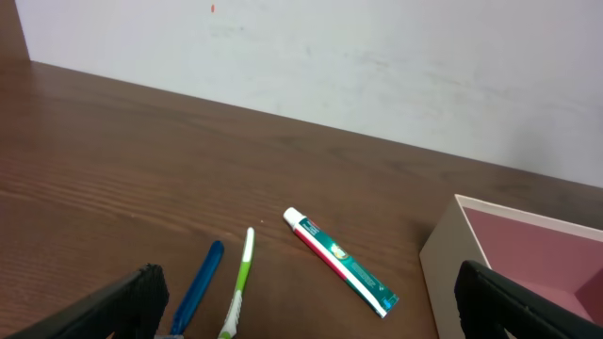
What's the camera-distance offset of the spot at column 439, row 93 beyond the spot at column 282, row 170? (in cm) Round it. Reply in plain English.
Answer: Roughly 12 cm.
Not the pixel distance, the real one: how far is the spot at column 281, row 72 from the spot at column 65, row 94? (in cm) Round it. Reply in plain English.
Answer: About 37 cm.
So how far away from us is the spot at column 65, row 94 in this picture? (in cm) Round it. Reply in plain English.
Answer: Close to 51 cm.
